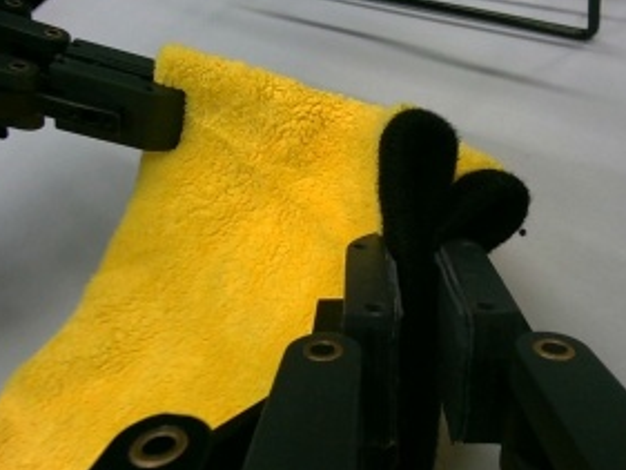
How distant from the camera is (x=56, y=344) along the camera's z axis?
18.5cm

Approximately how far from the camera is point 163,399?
15.9 centimetres

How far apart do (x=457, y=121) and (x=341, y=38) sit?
91mm

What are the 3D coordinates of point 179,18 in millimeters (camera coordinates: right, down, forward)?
(-87, -144, 336)

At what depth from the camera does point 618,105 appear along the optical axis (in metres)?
0.156

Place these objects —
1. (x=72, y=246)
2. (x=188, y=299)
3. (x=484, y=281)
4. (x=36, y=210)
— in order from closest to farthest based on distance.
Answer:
(x=484, y=281) < (x=188, y=299) < (x=72, y=246) < (x=36, y=210)

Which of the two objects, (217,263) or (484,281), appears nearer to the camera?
(484,281)

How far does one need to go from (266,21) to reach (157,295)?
0.180 m

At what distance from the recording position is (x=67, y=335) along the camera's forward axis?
186 mm

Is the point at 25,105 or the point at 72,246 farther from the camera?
the point at 72,246

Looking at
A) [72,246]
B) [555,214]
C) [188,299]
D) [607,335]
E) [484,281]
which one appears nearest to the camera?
[484,281]

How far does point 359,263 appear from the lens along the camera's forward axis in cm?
9.3

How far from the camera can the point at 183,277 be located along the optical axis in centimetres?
18.2

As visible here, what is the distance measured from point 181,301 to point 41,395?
57mm

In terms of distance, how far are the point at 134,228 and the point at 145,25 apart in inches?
8.57

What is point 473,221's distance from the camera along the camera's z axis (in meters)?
0.104

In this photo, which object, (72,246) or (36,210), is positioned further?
(36,210)

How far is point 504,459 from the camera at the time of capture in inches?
2.76

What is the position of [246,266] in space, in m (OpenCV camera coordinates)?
(-0.023, 0.011, 0.173)

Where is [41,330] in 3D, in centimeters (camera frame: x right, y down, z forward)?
(-12.0, 4.3, 23.0)

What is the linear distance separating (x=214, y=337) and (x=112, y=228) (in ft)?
0.358

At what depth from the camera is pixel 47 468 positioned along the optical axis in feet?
0.531

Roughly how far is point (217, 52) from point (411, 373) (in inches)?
9.90
